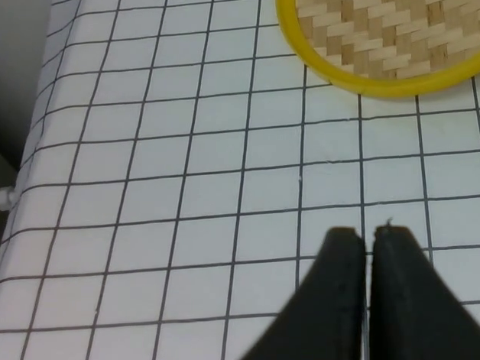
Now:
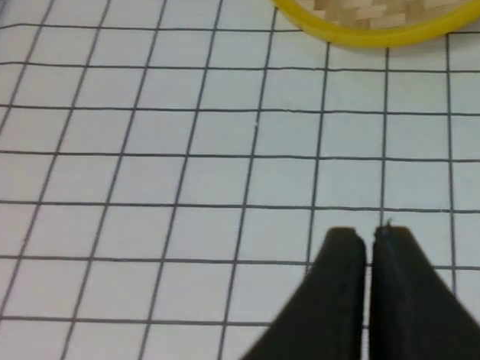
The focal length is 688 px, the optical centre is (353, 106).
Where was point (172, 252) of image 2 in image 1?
[235, 308]
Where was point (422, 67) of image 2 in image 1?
[452, 107]
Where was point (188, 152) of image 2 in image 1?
[239, 211]
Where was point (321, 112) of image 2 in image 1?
[360, 160]
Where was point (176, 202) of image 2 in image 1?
[233, 260]
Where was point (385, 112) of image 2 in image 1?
[422, 154]
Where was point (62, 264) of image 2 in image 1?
[133, 330]
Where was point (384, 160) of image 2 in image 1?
[426, 200]
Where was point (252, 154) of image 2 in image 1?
[299, 206]
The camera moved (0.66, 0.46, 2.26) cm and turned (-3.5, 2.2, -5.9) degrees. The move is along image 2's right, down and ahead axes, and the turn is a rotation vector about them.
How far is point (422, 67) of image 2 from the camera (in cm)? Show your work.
Same point in image 1: (452, 107)
Lens distortion: small
Corrected for the turn = (452, 107) rotated by (3.5, -2.2, 5.9) degrees = (427, 74)
Shift in y = 74 - 67 = 7 px, too small to triangulate
Estimated depth ~ 54.2 cm
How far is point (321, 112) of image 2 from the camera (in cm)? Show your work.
Same point in image 1: (360, 160)
Lens distortion: small
Corrected for the turn = (360, 160) rotated by (3.5, -2.2, 5.9) degrees = (330, 117)
Shift in x = 330 - 321 = 9 px, too small to triangulate
Estimated depth ~ 52.3 cm
